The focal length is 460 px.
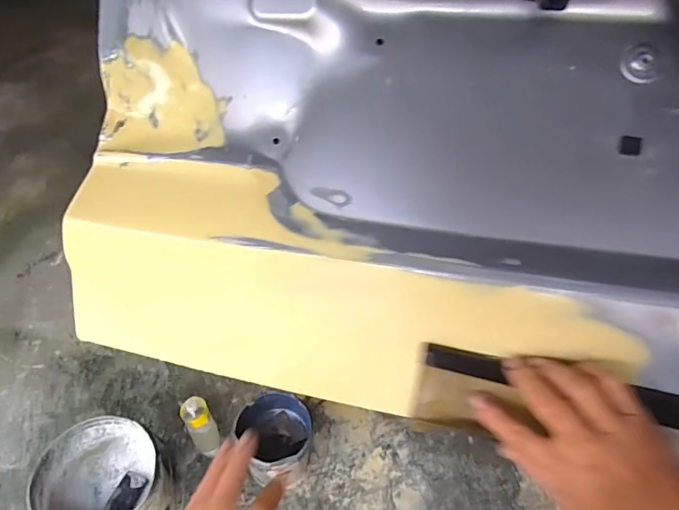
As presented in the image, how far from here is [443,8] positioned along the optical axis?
1.321 ft

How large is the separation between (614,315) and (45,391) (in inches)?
74.60

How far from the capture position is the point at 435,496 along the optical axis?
4.636 ft

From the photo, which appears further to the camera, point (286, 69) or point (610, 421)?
point (286, 69)

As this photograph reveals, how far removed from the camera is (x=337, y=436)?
155.0 cm

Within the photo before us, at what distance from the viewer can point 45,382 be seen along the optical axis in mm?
1686

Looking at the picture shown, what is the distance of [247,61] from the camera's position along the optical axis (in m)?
0.447

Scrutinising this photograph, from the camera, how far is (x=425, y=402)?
0.406 meters

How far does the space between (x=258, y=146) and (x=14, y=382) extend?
176.3cm

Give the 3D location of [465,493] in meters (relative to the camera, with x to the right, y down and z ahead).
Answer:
(0.389, 0.741, 1.415)

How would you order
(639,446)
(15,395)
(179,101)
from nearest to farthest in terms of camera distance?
(639,446) < (179,101) < (15,395)

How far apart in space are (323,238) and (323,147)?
0.314 feet

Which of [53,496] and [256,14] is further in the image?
[53,496]

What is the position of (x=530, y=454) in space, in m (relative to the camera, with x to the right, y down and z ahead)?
(0.146, 0.153, 0.350)

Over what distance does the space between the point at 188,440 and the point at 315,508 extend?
0.472m

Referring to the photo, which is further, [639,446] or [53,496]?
[53,496]

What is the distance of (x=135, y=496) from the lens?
1.196 meters

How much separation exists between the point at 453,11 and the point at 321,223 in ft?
0.721

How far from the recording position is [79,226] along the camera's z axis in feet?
1.617

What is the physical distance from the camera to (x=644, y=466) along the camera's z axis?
0.322 metres

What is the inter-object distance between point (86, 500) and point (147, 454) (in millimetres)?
172

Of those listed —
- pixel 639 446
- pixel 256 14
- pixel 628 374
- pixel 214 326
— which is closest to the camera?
pixel 639 446

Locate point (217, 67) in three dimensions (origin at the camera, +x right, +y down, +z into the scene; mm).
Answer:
(-123, -189, 459)
